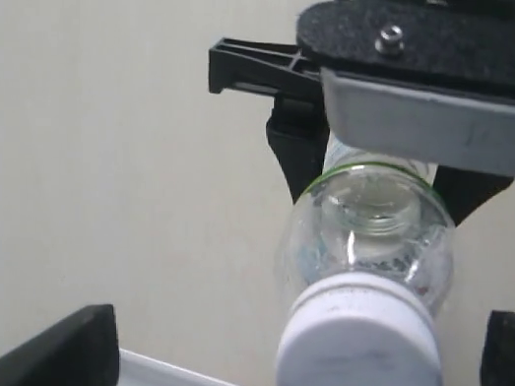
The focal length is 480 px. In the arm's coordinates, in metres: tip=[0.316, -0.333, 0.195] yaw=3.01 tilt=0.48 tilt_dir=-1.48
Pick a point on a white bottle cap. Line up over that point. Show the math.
White bottle cap: pixel (358, 364)
Where the gripper would land: (308, 343)
Gap right in the picture ~ 0.012 m
Gap up in the picture ~ 0.000 m
Picture right, in the arm's axes = (cos(yaw), sin(yaw)) = (cos(3.01), sin(3.01)) = (-0.991, 0.131)
Picture up, in the arm's axes = (-sin(yaw), cos(yaw)) = (-0.131, -0.991)
Move = gap right * picture right + gap up * picture up = 0.012 * (-0.991, 0.131) + 0.000 * (-0.131, -0.991) = (-0.012, 0.002) m
New position = tip + move = (0.316, -0.333) + (-0.012, 0.002) = (0.304, -0.331) m
Distance to move = sqrt((-0.012)**2 + 0.002**2) = 0.012 m
Lined up already (within 0.02 m)? 0.012 < 0.02, so yes
